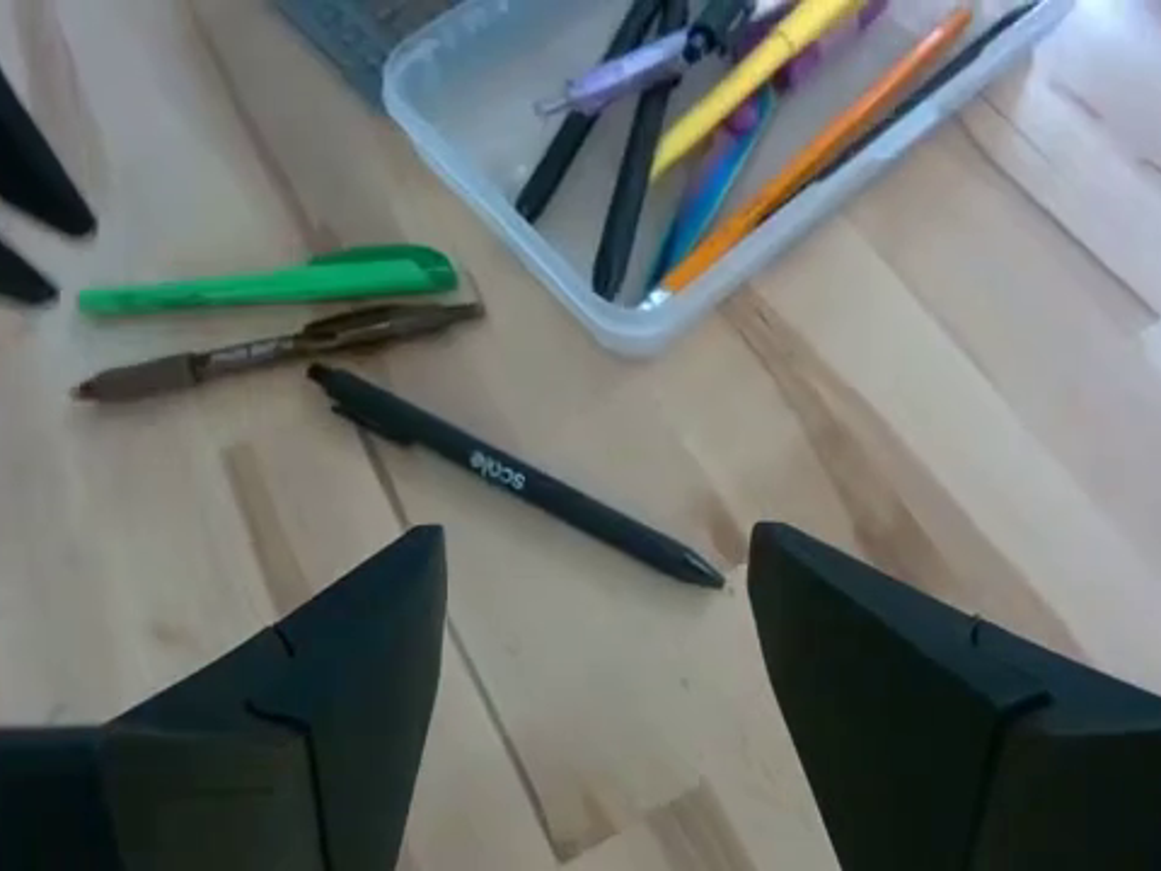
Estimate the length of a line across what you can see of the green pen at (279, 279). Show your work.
Real span ≈ 13.5 cm
Endpoints: (80, 296), (453, 266)
Span in pixels = √((453 − 80)² + (296 − 266)²) = 374 px
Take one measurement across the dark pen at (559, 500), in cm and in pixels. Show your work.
Real span ≈ 14.3 cm
Endpoints: (311, 376), (722, 582)
Span in pixels = √((722 − 311)² + (582 − 376)²) = 460 px
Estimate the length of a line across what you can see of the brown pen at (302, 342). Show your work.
Real span ≈ 14.1 cm
Endpoints: (73, 393), (474, 305)
Span in pixels = √((474 − 73)² + (393 − 305)²) = 411 px
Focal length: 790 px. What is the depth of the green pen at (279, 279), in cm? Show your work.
Depth = focal length × real span / span in pixels = 790 × 13.5 / 374 = 28.5 cm
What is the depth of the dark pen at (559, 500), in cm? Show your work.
Depth = focal length × real span / span in pixels = 790 × 14.3 / 460 = 24.6 cm
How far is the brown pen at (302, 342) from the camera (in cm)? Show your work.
Depth = focal length × real span / span in pixels = 790 × 14.1 / 411 = 27.1 cm
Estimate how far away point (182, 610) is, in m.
0.24
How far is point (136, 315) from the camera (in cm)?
28.1
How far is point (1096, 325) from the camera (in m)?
0.24
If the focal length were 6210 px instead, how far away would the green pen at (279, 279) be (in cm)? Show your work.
Depth = focal length × real span / span in pixels = 6210 × 13.5 / 374 = 224.2 cm
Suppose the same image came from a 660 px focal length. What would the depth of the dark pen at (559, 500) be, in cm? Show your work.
Depth = focal length × real span / span in pixels = 660 × 14.3 / 460 = 20.5 cm
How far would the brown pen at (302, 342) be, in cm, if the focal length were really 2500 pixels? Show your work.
Depth = focal length × real span / span in pixels = 2500 × 14.1 / 411 = 85.8 cm
